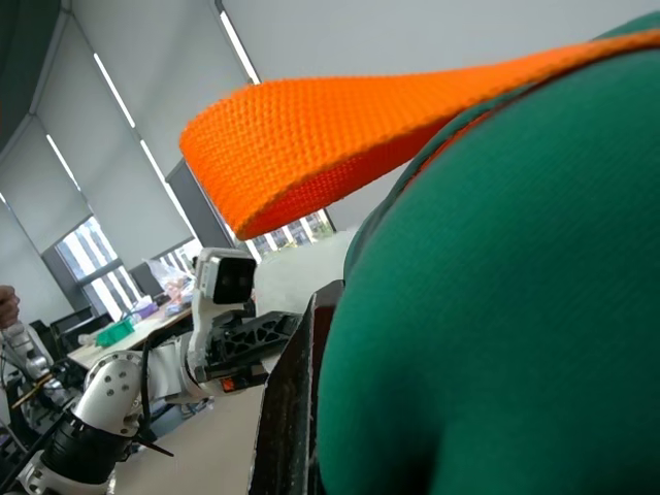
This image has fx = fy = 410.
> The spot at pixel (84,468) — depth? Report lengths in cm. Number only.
31
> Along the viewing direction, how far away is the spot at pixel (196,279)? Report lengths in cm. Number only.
32
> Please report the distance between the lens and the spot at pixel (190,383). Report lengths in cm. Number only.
31
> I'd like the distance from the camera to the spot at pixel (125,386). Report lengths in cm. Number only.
33
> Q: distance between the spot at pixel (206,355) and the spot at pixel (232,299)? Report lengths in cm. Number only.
4
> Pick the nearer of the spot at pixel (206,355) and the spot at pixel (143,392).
spot at pixel (206,355)
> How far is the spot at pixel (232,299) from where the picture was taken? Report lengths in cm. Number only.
30
